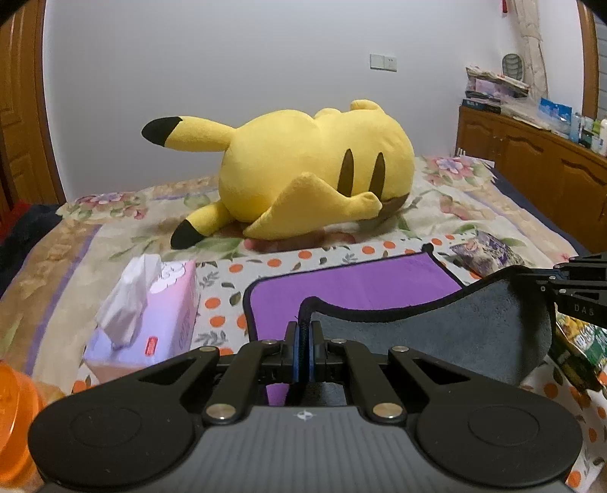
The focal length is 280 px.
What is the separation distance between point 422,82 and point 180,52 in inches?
53.91

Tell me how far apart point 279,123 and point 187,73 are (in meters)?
1.10

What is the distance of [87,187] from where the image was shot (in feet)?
4.11

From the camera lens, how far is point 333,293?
13.69 inches

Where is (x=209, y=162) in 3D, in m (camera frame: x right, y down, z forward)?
(-0.519, -0.540, 1.387)

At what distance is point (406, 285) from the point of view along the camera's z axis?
359 millimetres

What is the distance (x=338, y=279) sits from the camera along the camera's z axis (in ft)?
1.21

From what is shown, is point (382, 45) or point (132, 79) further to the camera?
point (382, 45)

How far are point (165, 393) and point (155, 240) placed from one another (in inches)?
20.41

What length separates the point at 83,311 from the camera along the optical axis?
32.2 centimetres

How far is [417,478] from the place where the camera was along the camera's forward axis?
37 mm

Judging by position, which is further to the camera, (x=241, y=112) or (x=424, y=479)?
(x=241, y=112)

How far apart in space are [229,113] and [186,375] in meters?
1.48

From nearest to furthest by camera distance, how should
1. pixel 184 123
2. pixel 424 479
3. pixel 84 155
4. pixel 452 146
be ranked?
pixel 424 479 < pixel 184 123 < pixel 84 155 < pixel 452 146

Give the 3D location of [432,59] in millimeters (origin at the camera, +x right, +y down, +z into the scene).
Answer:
(766, -1234, 1253)

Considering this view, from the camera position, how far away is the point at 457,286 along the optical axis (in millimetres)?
351

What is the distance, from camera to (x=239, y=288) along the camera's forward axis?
1.185 ft

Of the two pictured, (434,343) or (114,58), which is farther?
(114,58)

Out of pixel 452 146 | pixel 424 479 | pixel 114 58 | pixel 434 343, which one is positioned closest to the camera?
pixel 424 479

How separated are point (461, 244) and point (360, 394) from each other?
41.3 centimetres

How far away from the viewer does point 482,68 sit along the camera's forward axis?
129.1 centimetres

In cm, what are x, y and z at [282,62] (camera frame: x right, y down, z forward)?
(-12.4, -101.7, 117.1)

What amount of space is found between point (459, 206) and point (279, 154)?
1.557 ft
